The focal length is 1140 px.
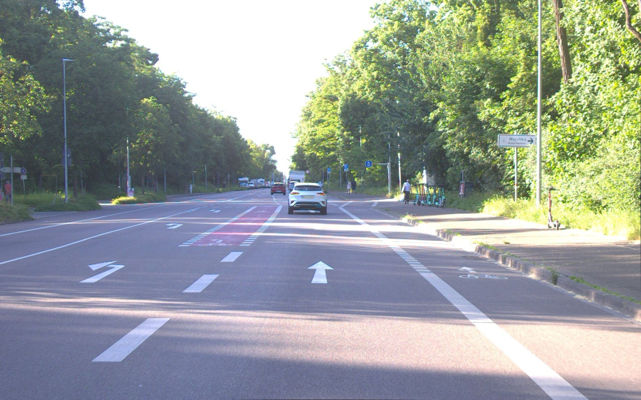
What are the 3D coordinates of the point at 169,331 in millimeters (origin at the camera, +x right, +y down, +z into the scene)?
(-1512, 1369, 11628)

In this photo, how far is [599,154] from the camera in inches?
1394

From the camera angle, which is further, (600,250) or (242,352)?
(600,250)

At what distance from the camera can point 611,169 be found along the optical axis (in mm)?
33206

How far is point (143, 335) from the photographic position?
37.1 ft

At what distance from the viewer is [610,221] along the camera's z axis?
2953 centimetres

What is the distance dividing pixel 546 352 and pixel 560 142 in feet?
85.8

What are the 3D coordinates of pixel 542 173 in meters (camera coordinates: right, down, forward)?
(8.57, -0.84, 43.81)

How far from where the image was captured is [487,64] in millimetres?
54170

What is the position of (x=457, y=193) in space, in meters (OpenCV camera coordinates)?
(7.72, -0.16, 63.52)

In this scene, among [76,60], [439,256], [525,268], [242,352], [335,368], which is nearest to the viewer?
[335,368]

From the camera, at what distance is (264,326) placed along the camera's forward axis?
1206cm

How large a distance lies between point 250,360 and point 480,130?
41940 mm

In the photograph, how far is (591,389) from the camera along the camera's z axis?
8652 mm

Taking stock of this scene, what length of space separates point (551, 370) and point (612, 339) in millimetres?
2249

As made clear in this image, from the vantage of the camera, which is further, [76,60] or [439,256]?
[76,60]

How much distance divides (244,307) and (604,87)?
28044 mm

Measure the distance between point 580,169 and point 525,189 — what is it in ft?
44.4

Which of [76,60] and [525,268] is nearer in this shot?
[525,268]

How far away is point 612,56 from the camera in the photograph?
38199 mm

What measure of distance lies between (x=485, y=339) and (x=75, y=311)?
4959 mm

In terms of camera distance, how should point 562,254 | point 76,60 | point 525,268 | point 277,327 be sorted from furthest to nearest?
point 76,60 > point 562,254 > point 525,268 > point 277,327

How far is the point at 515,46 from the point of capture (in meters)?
57.5
